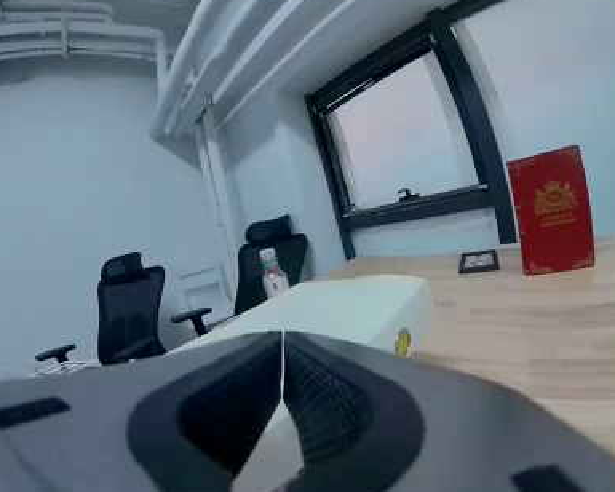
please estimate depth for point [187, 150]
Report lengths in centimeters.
I'd estimate 195.8cm.
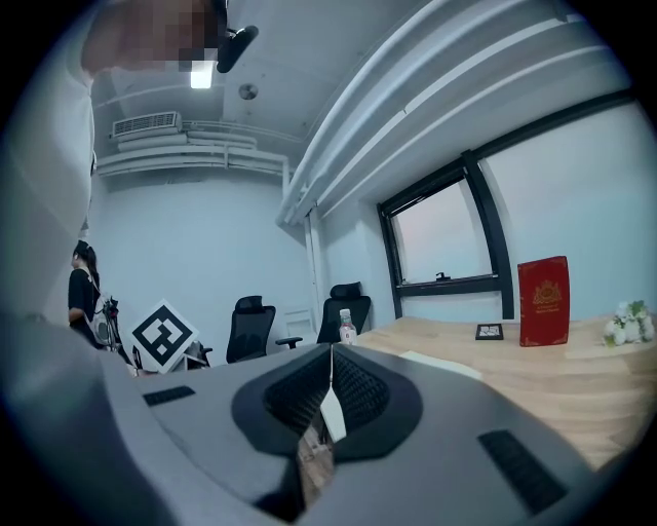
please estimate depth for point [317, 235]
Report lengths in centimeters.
I'd estimate 183.3cm.
